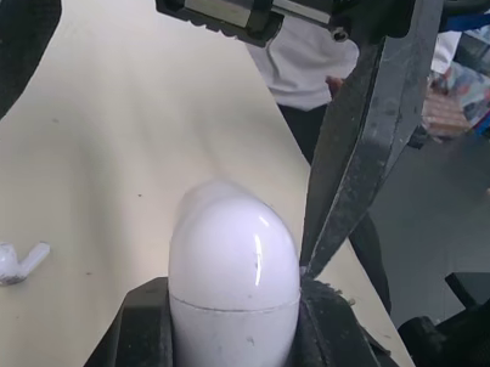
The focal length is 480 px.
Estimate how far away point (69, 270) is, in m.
0.20
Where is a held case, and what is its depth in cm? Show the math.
Pixel: (232, 326)
Opposite edges: (172, 318), (297, 318)
Apparent size = 297 - 172 = 125 px
Real size ≈ 1.9 cm
Distance = focal length × real size / apparent size = 480 × 1.9 / 125 = 7.3 cm
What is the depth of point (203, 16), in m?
0.13
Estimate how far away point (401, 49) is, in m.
0.10
